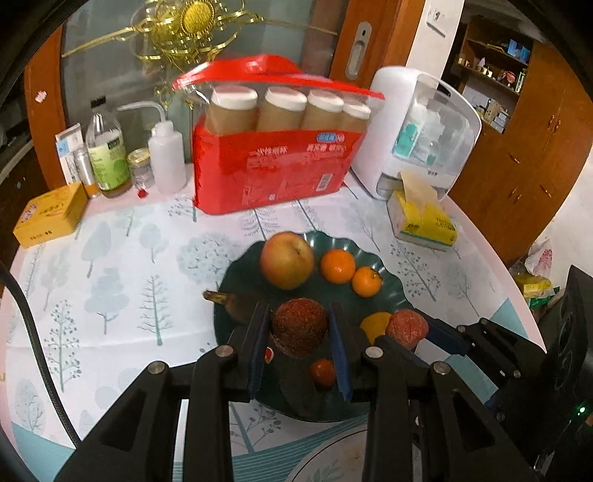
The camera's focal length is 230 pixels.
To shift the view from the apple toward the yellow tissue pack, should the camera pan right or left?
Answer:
right
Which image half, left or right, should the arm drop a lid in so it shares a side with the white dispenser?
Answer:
right
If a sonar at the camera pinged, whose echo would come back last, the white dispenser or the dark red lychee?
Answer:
the white dispenser
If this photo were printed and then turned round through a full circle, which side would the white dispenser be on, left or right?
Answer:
right
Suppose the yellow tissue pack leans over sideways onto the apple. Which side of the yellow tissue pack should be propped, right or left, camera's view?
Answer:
left
